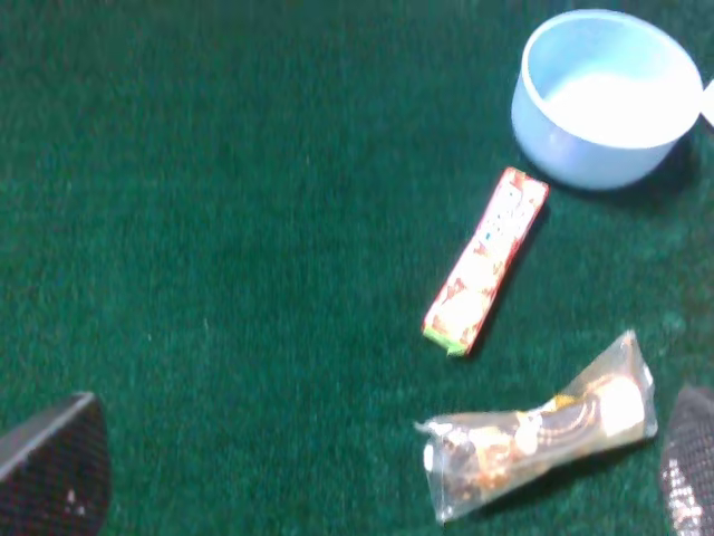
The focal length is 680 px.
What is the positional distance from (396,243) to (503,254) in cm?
6.6

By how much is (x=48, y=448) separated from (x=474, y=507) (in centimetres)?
27.8

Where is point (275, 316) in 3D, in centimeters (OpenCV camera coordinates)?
(-4.8, 3.0, 39.3)

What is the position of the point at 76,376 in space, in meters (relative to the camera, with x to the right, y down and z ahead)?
(-0.151, 0.060, 0.369)

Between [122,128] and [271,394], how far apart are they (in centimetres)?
21.2

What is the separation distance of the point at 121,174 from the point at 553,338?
28.6 centimetres

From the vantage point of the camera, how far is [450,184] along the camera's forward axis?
0.448 m

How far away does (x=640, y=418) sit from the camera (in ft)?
1.162

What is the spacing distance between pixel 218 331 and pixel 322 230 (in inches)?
3.58

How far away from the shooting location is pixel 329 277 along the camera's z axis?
0.408 metres

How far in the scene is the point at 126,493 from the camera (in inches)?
13.43

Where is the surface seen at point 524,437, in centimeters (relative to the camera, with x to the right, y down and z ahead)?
(8.1, 8.3, 33.0)

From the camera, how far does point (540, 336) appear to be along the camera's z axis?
0.398m

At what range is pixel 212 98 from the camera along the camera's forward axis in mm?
472

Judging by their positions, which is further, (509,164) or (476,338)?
(509,164)

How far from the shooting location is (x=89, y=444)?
10.6cm

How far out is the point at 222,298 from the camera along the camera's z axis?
15.62 inches

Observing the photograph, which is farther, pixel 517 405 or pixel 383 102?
pixel 383 102

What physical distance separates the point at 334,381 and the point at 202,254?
11.3cm

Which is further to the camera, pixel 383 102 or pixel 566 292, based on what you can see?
pixel 383 102

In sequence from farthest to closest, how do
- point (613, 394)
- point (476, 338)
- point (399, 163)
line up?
point (399, 163) > point (476, 338) > point (613, 394)

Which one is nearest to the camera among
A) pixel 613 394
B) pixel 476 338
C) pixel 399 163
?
pixel 613 394

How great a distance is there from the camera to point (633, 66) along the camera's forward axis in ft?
1.539
